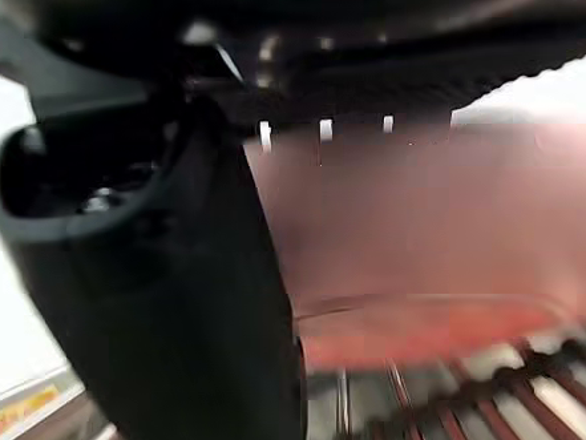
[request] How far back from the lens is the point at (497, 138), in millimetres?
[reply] 86 millimetres
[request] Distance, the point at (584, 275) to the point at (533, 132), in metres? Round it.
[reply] 0.04 metres
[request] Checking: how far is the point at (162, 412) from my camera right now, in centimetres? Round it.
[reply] 6 centimetres
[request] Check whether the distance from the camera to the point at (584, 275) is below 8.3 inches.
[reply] yes
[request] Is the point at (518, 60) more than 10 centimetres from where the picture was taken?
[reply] no
